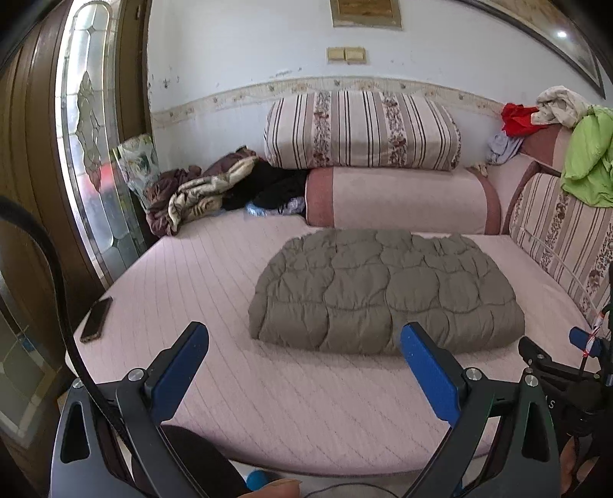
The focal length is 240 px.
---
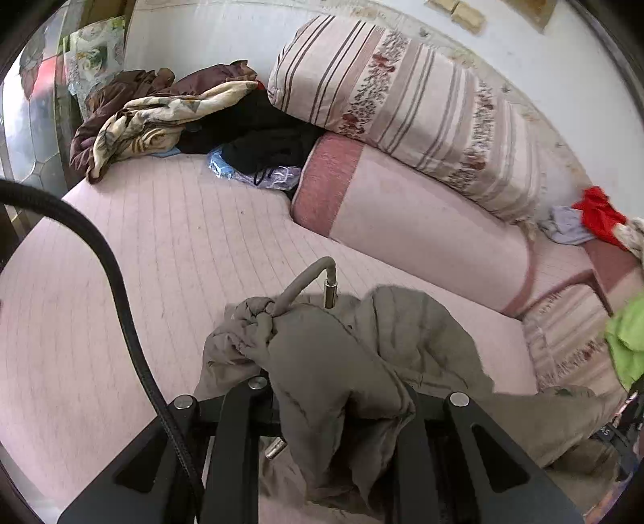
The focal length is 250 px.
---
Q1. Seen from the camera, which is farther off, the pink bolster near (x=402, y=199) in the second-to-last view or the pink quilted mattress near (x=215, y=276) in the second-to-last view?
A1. The pink bolster.

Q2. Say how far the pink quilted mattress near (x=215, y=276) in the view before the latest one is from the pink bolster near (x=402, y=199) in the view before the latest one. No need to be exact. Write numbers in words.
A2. Sixty-five centimetres.

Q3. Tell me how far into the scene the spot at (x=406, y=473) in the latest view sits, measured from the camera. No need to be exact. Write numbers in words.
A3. Four centimetres.

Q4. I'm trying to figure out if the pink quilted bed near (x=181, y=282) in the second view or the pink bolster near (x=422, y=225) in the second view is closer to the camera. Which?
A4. The pink quilted bed.

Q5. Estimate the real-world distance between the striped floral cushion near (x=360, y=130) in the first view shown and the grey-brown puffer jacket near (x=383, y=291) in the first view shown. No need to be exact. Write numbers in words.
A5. Sixty-seven centimetres.

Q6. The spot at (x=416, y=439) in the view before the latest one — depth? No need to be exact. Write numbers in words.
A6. Twenty-one centimetres.

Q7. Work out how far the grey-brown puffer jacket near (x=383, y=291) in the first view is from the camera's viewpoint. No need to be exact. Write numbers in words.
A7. Thirty-five centimetres.

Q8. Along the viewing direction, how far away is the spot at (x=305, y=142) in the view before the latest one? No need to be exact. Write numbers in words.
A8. Seventy-nine centimetres.

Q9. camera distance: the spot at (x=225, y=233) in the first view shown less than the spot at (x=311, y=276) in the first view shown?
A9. Nope.

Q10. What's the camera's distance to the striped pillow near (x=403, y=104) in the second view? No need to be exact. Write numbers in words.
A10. Forty-two centimetres.

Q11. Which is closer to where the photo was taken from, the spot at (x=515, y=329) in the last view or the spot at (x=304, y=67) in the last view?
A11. The spot at (x=304, y=67) in the last view.

